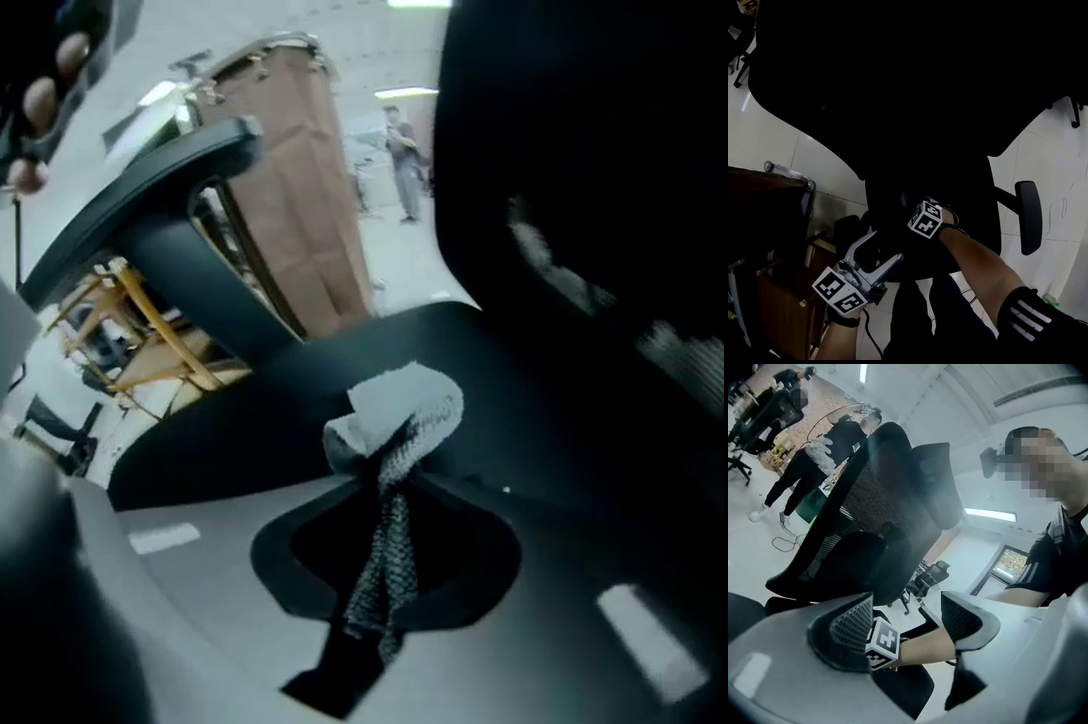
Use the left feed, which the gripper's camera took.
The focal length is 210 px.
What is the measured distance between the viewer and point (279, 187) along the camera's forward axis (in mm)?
427

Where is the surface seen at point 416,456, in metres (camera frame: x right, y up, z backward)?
(0.026, -0.048, -0.098)

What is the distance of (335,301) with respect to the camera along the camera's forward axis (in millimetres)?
676

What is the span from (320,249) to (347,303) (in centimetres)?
19.0

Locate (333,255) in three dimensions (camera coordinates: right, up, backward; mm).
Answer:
(-85, 292, -556)

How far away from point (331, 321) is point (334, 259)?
0.226 meters

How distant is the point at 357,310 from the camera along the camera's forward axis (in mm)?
704

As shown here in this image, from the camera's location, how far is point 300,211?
1.548ft

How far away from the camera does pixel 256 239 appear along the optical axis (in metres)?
0.509

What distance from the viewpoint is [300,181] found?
1.383 ft

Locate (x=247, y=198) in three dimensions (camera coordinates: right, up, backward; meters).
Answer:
(-0.296, 0.401, -0.436)

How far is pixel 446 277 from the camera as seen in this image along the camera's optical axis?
1.490 m

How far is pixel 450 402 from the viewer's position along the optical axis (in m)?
0.098

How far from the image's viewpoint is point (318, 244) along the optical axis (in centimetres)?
53.3
